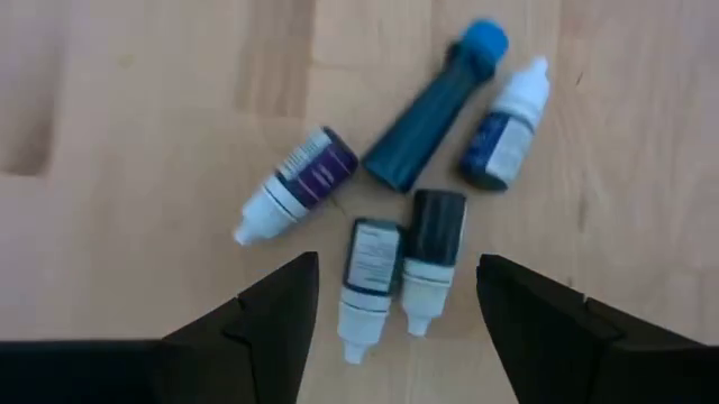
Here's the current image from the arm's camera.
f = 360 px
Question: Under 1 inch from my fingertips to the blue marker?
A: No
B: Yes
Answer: A: No

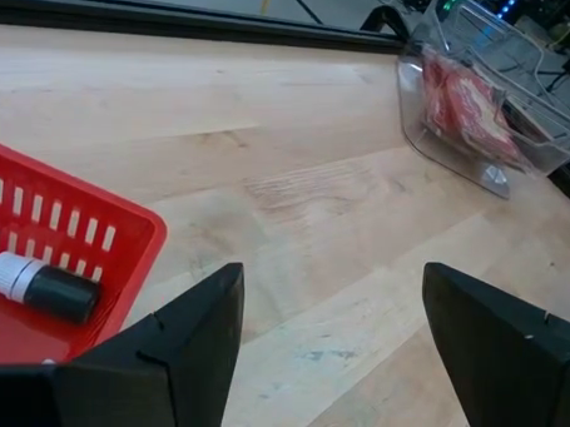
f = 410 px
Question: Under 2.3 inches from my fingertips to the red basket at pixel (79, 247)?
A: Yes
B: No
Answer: B: No

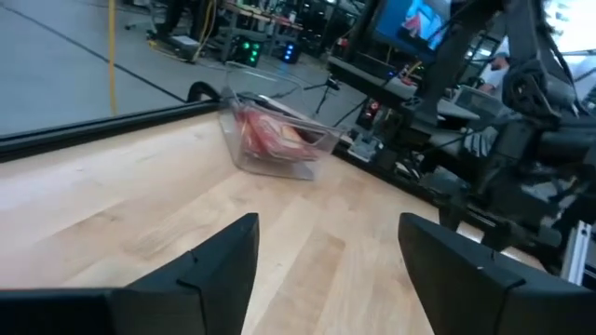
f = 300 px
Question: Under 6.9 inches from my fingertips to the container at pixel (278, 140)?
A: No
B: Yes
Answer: A: No

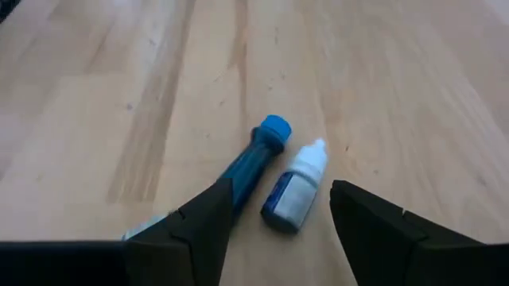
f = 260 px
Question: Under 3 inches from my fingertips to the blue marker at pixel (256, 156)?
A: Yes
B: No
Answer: A: Yes

